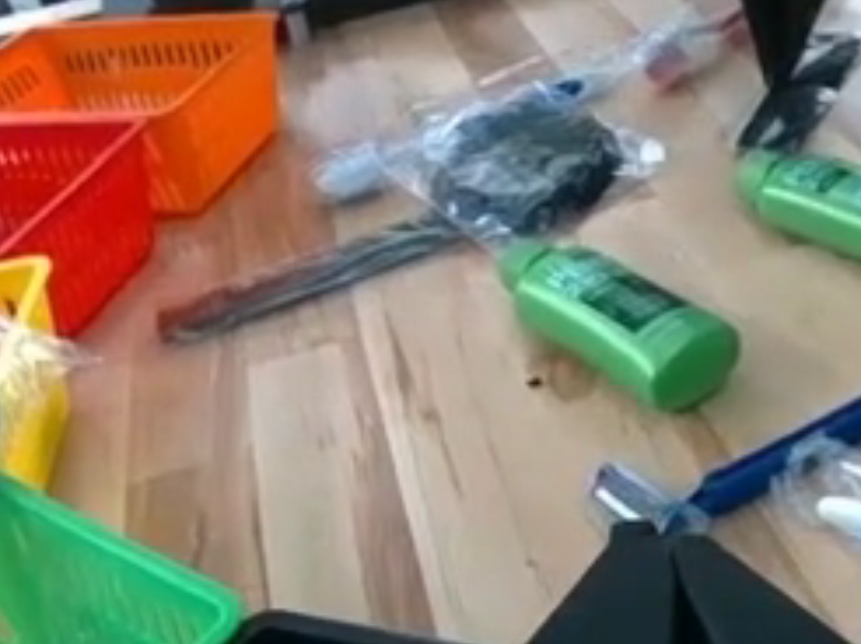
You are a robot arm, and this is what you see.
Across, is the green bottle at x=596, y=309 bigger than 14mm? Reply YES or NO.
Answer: YES
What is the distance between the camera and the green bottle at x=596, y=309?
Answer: 378mm
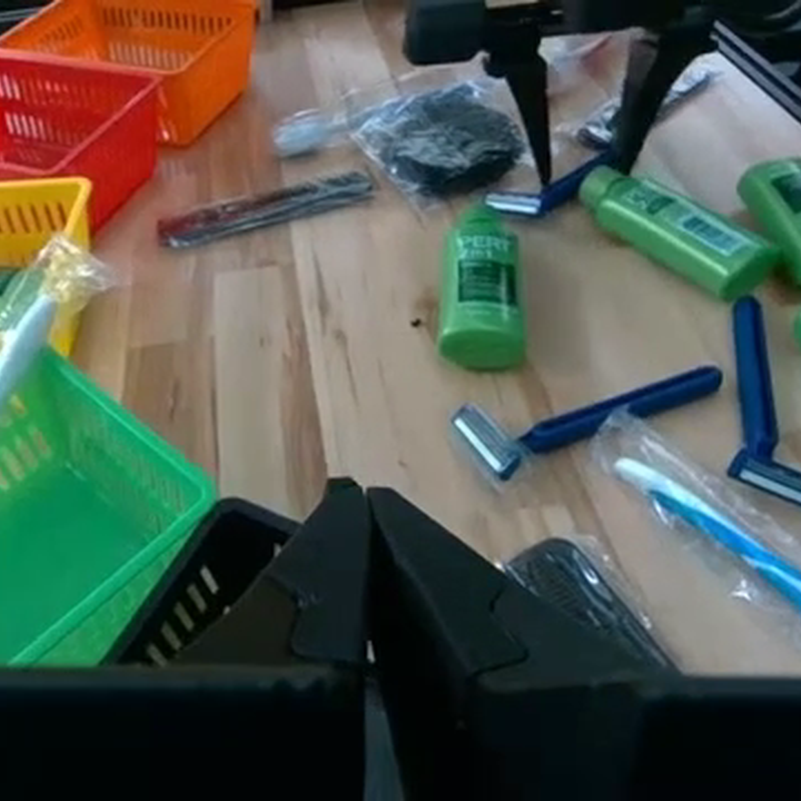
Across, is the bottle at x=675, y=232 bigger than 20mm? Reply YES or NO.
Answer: YES
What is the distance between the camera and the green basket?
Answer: 273mm
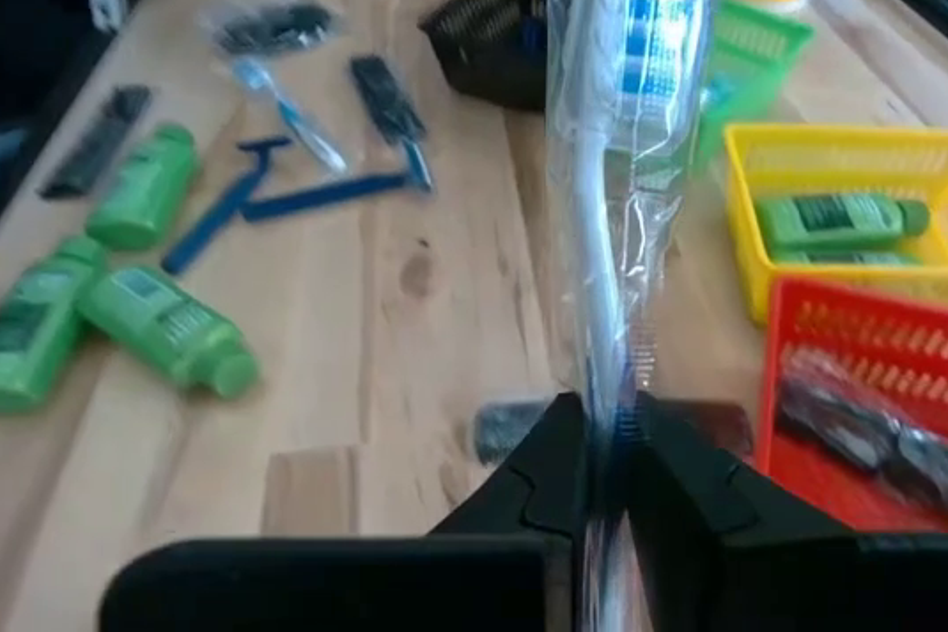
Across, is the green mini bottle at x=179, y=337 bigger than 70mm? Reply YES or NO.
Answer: NO
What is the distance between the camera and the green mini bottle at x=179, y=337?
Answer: 263mm
